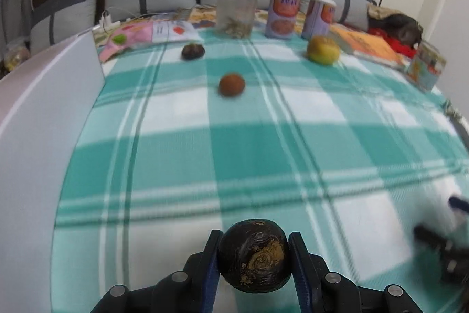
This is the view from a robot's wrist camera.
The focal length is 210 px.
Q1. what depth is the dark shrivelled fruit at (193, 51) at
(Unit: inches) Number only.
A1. 11.5

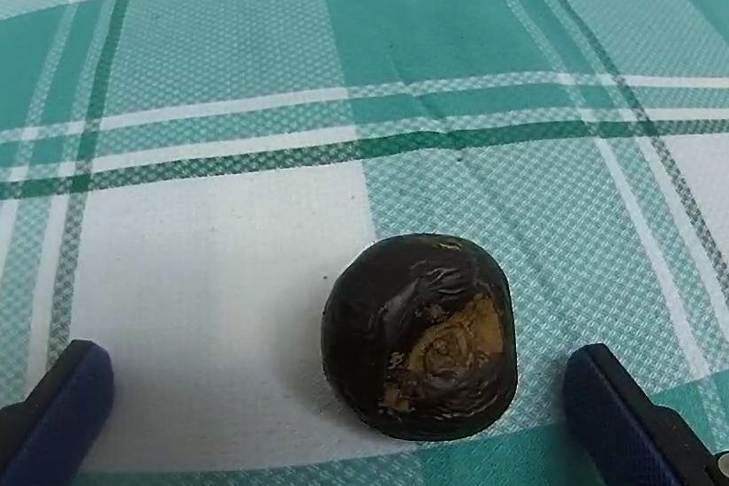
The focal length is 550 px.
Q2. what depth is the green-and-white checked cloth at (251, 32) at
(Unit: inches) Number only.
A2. 7.2

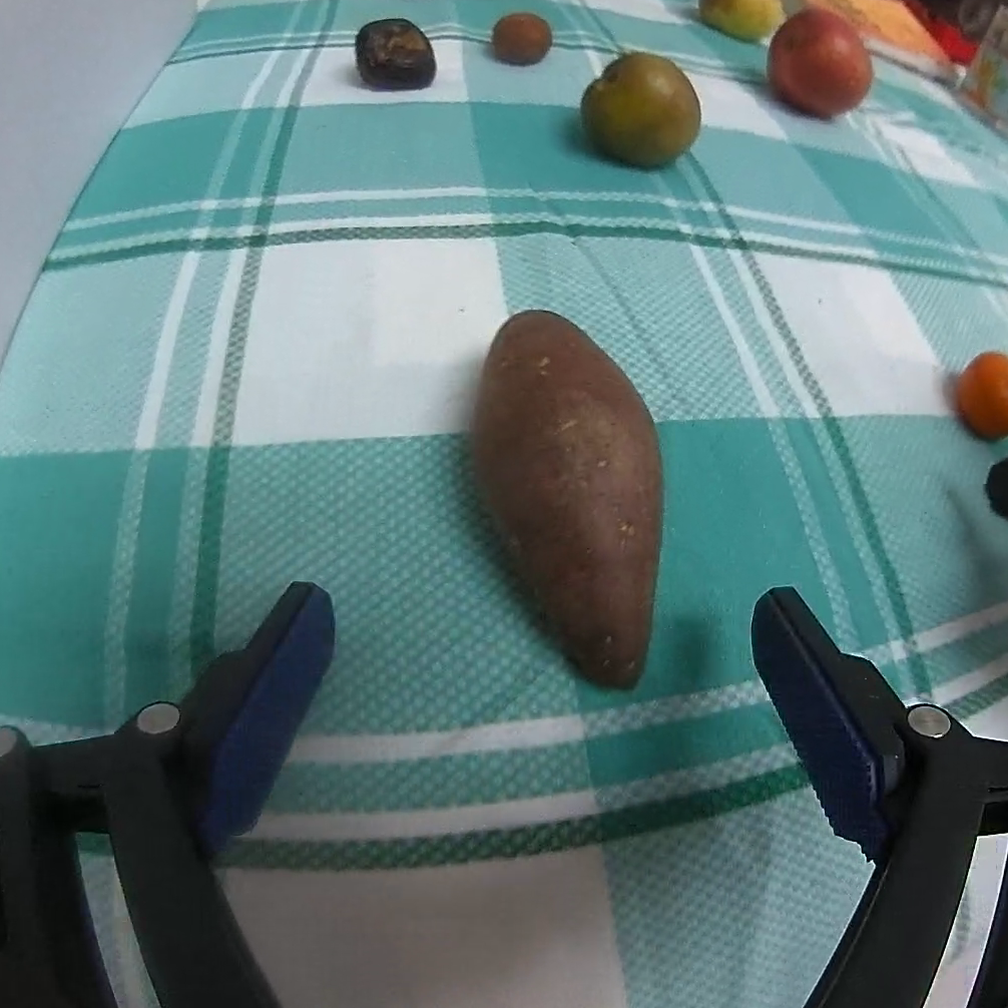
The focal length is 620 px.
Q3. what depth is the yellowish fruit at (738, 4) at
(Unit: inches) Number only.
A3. 14.2

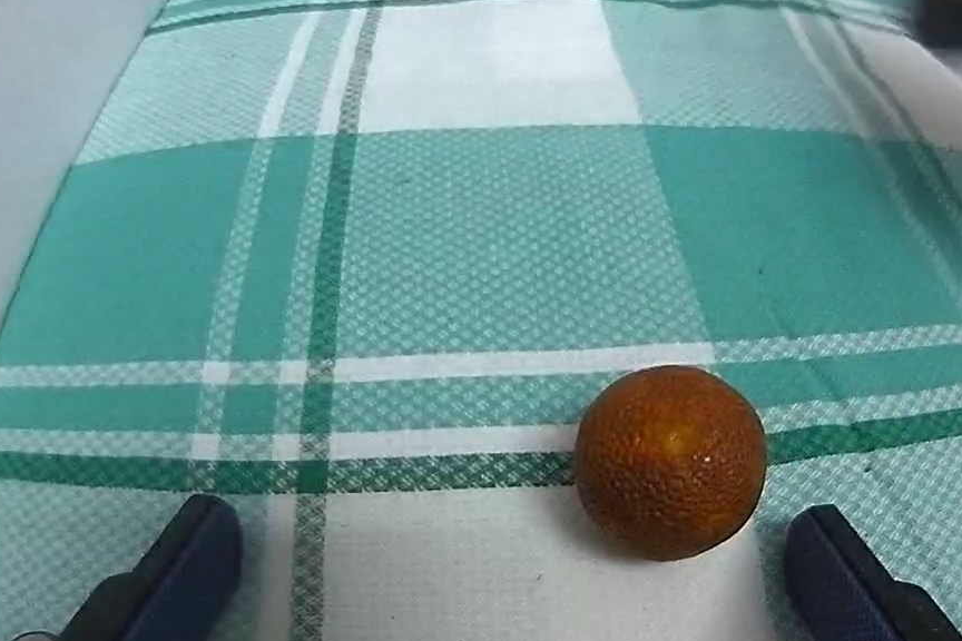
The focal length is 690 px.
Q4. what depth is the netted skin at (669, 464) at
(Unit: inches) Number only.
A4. 4.0

